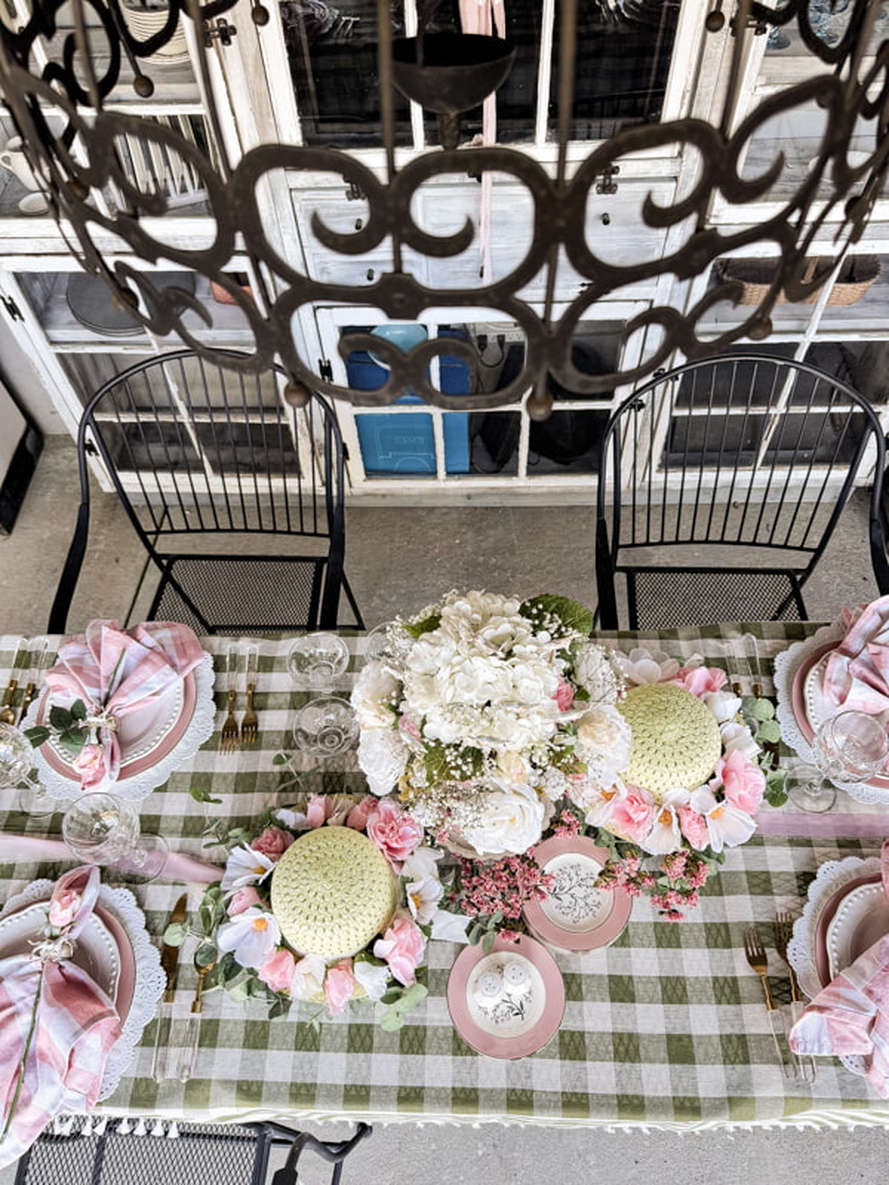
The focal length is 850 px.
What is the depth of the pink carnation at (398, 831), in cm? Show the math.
Endpoints: (372, 810), (414, 852)
Actual size ≈ 9.5 cm
Size in the image = √((414 − 372)² + (852 − 810)²) = 59 px
Distance from the camera = focal length × actual size / size in the image = 850 × 9.5 / 59 = 136.9 cm
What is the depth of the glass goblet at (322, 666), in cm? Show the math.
Endpoints: (288, 663), (349, 663)
Actual size ≈ 11.8 cm
Size in the image = 349 − 288 = 61 px
Distance from the camera = focal length × actual size / size in the image = 850 × 11.8 / 61 = 164.4 cm
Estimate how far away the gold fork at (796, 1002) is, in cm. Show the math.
Endpoints: (777, 915), (803, 1082)
Actual size ≈ 26.7 cm
Size in the image = √((803 − 777)² + (1082 − 915)²) = 169 px
Distance from the camera = focal length × actual size / size in the image = 850 × 26.7 / 169 = 134.3 cm
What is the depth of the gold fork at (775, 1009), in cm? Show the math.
Endpoints: (748, 929), (794, 1074)
Actual size ≈ 24.2 cm
Size in the image = √((794 − 748)² + (1074 − 929)²) = 152 px
Distance from the camera = focal length × actual size / size in the image = 850 × 24.2 / 152 = 135.3 cm
